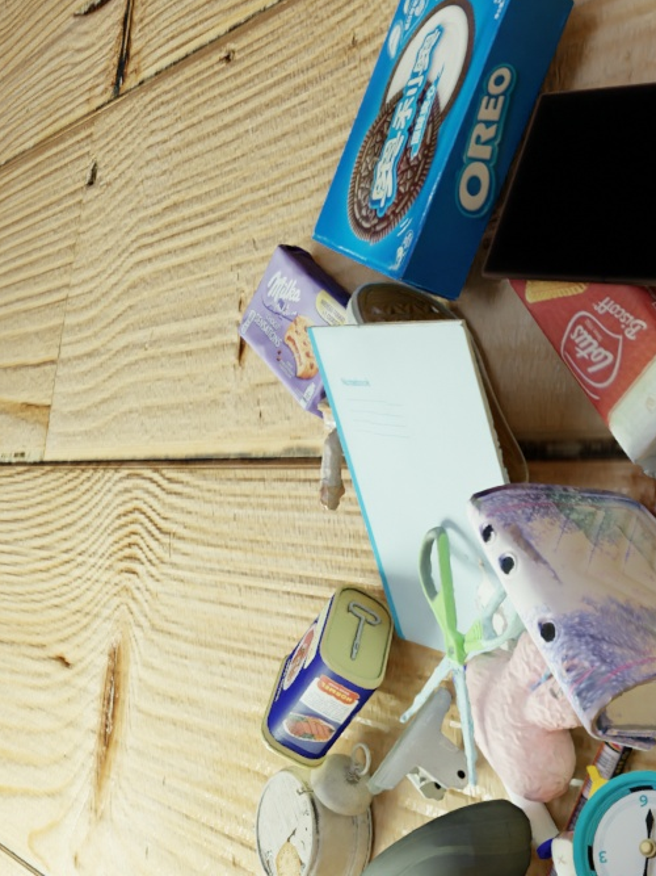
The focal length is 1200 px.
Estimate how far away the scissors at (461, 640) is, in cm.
78.2
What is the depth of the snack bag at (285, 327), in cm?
106.6
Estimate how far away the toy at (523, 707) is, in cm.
76.9
